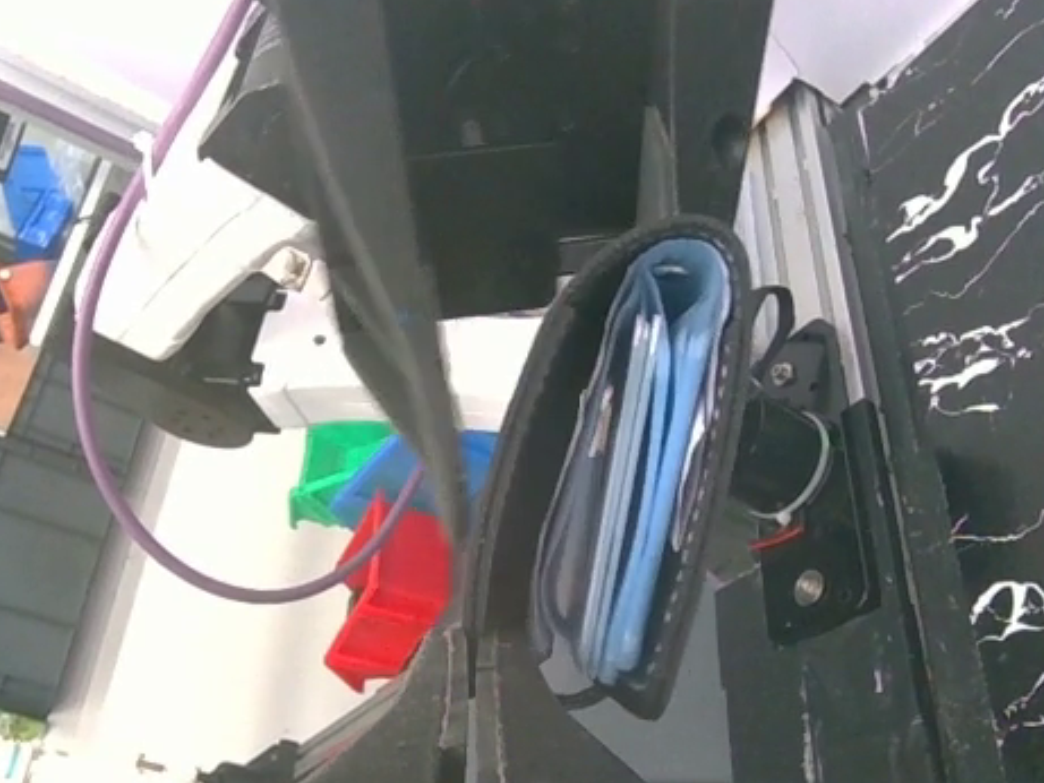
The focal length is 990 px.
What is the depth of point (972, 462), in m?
0.47
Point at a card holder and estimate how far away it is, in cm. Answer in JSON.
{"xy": [598, 505], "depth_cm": 13.9}
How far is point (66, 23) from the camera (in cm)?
65.7
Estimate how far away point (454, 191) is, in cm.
23.4
